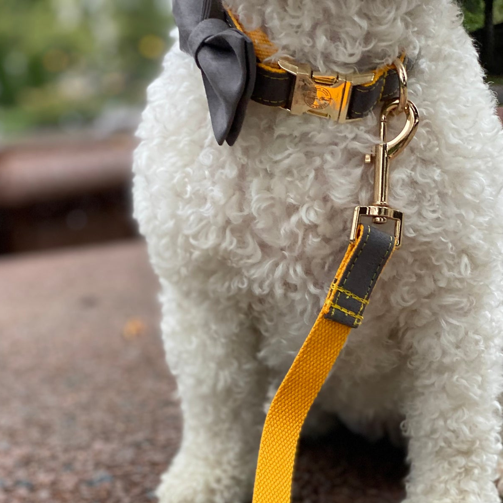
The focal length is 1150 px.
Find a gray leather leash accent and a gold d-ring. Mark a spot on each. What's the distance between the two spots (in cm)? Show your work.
Gray leather leash accent: pixel (360, 276), depth ≈ 55.7 cm
Gold d-ring: pixel (402, 84), depth ≈ 55.4 cm
Gap across the image ≈ 9.4 cm
Depth gap = 55.7 − 55.4 = 0.3 cm
Distance = √(gap across the image² + depth gap²) = √(9.4² + 0.3²) = 9.4 cm
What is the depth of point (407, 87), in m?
0.561
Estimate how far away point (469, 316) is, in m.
0.605
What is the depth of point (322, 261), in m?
0.589
